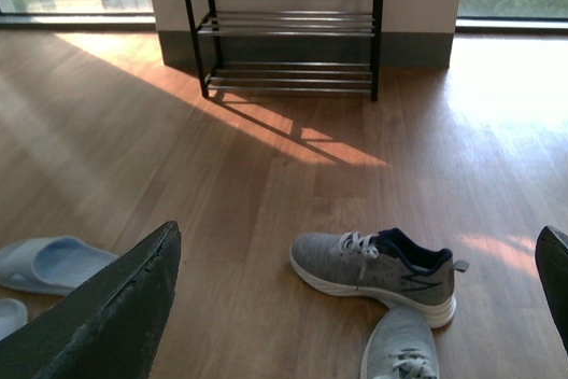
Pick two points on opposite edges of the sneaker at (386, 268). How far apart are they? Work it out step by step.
Actual span ~ 24.9 cm
Opposite edges: (296, 240), (453, 290)
Span in the image = sqrt((453 - 296)**2 + (290 - 240)**2) = 165 px
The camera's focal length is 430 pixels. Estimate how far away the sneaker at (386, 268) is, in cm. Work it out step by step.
Distance from the camera = focal length * actual span / span in the image = 430 * 24.9 / 165 = 64.9 cm
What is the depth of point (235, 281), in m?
0.69
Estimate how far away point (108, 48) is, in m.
1.52
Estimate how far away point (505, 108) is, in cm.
113.5
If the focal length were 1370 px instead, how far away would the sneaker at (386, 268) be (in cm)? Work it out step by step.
Distance from the camera = focal length * actual span / span in the image = 1370 * 24.9 / 165 = 206.7 cm
